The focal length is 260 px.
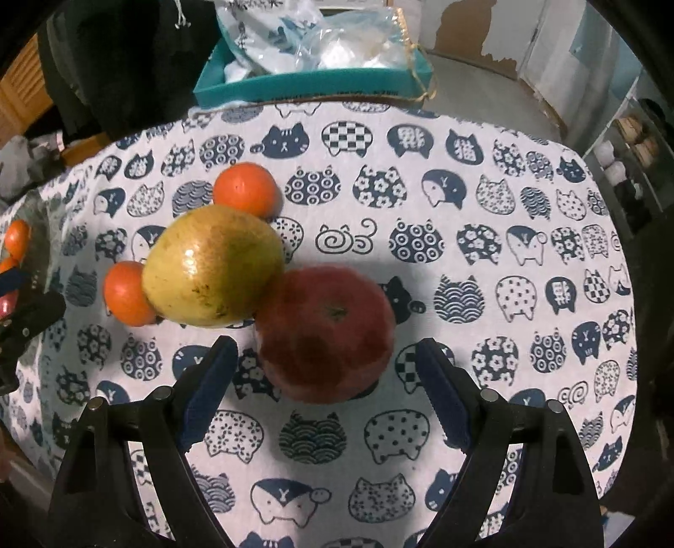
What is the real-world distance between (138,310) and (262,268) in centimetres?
9.1

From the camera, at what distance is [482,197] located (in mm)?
181

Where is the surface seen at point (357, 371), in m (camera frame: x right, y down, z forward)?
(0.013, 0.041, 0.102)

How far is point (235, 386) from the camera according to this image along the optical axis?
14.7 cm

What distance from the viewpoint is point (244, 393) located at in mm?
145

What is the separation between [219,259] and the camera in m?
0.11

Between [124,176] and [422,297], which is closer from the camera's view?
[422,297]

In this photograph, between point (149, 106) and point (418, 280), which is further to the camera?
point (149, 106)

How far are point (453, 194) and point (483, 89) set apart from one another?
4.145 ft

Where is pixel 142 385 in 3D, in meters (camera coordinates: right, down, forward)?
(-0.133, 0.082, 0.140)

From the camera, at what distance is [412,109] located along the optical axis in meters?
0.19

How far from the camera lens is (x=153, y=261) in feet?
0.36

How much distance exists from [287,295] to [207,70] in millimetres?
424

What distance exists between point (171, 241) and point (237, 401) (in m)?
0.10

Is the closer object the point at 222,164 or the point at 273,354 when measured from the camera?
the point at 273,354

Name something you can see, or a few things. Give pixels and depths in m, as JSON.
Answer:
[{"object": "red apple", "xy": [327, 333], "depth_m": 0.101}, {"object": "yellow pear", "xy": [213, 266], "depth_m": 0.111}]

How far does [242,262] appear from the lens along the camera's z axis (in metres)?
0.12

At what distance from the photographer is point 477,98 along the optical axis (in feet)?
2.69
